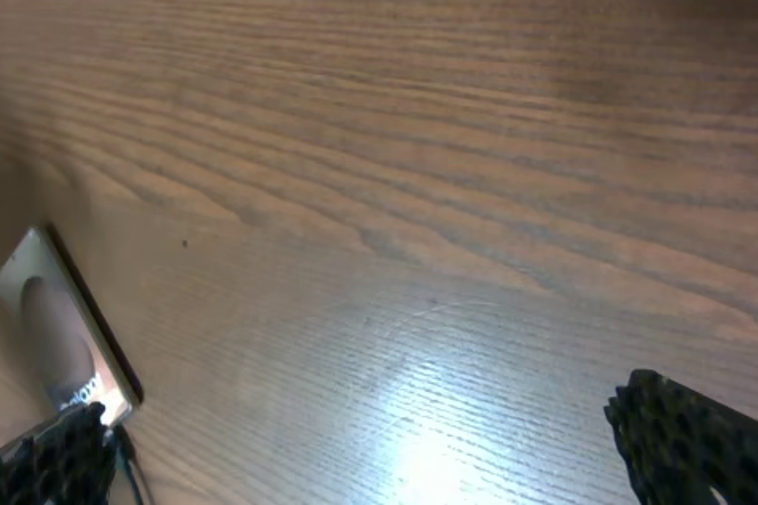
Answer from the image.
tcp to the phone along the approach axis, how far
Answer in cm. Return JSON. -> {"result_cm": 24.2}
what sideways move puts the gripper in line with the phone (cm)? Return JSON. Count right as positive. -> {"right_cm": -20.5}
